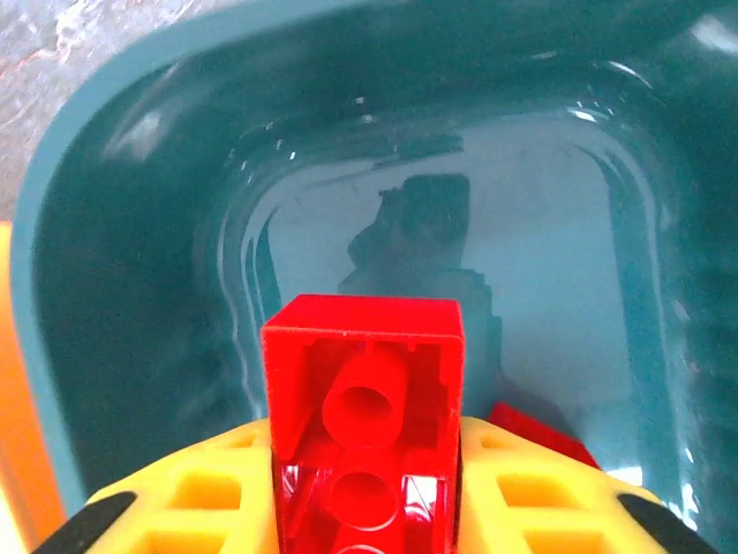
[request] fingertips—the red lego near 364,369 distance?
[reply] 3.0 cm
